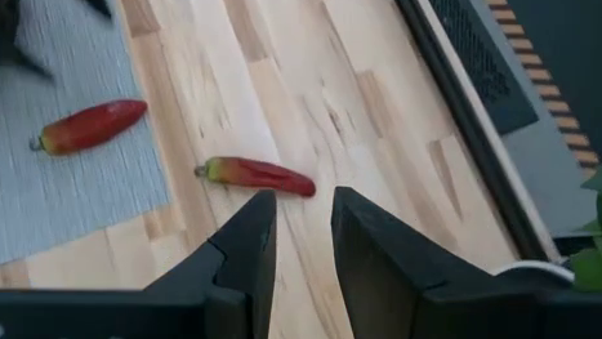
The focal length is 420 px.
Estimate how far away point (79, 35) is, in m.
0.55
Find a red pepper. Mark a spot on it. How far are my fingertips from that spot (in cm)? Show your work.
Where the fingertips would meet: pixel (305, 206), depth ≈ 10.9 cm
Red pepper: pixel (230, 170), depth ≈ 48.1 cm
Forward = object depth - fingertip depth = 48.1 - 10.9 = 37.2 cm
Right of the fingertips ≈ -5.0 cm
Down from the fingertips ≈ 2.3 cm
Straight-line distance = √(forward² + right² + down²) = √(37.2² + (-5.0)² + 2.3²) = 37.6 cm
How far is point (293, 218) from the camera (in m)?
0.49
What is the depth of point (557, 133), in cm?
138.7
